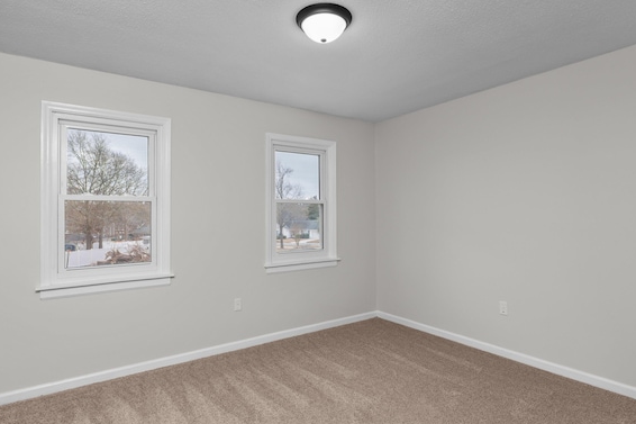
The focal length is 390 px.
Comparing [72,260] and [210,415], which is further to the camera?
[72,260]

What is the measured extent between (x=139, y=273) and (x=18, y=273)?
0.81 metres

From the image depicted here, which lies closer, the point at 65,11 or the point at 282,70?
the point at 65,11

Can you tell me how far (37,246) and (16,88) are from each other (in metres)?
1.11

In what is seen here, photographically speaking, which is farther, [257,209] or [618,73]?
[257,209]

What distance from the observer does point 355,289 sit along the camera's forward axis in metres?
4.57

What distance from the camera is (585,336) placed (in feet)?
9.65

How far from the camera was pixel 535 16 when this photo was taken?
7.38 ft

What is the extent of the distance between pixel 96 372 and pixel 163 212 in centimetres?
133

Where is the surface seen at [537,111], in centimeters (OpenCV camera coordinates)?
(179, -81, 321)

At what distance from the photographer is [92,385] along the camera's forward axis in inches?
113

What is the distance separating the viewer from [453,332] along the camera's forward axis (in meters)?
3.90

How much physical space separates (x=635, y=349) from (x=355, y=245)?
103 inches

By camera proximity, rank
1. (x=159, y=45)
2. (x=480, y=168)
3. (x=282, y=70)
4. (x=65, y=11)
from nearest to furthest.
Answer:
(x=65, y=11) < (x=159, y=45) < (x=282, y=70) < (x=480, y=168)

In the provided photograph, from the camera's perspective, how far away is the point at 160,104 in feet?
10.6

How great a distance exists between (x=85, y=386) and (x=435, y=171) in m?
3.63

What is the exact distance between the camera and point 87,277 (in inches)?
117

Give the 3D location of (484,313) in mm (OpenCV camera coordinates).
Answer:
(1537, 934, 3624)

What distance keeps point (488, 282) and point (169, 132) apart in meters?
3.14

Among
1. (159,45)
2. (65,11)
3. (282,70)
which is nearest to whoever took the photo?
(65,11)

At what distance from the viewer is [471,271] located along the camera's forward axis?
3746 mm

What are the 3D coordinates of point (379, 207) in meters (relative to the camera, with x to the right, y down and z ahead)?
(0.74, -0.05, 4.75)

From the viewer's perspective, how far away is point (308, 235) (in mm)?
4363
